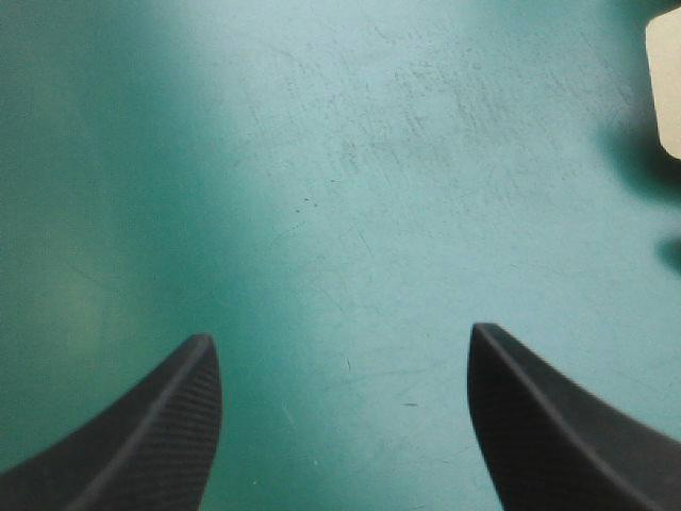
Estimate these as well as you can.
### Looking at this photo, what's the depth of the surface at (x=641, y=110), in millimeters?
481 millimeters

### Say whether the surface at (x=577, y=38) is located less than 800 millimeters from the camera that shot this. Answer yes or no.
yes

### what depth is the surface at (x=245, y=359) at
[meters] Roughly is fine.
0.40 meters

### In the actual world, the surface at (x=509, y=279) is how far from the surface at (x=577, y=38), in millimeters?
279 millimeters

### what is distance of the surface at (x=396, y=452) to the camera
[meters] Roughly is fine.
0.36 meters

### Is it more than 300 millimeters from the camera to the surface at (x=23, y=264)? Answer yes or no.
yes

